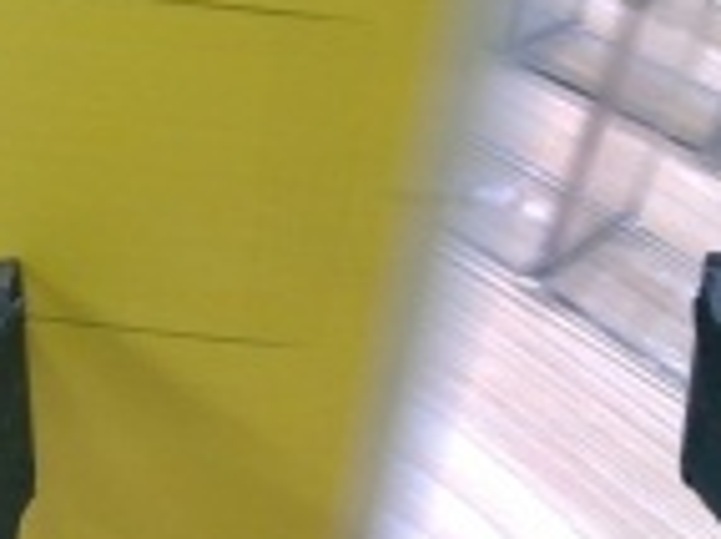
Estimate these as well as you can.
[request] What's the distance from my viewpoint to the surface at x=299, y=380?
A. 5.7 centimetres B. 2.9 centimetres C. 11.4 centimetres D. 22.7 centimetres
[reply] C
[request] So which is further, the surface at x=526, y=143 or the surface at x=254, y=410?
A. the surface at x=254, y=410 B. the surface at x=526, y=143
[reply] B
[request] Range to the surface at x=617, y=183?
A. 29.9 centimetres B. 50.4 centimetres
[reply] A
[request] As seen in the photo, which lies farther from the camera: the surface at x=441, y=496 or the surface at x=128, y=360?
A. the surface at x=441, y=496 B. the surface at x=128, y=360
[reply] A
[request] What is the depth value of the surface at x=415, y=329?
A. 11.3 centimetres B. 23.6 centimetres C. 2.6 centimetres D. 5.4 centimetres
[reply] A
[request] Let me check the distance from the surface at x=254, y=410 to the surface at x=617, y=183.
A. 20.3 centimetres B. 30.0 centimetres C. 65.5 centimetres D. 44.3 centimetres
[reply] A
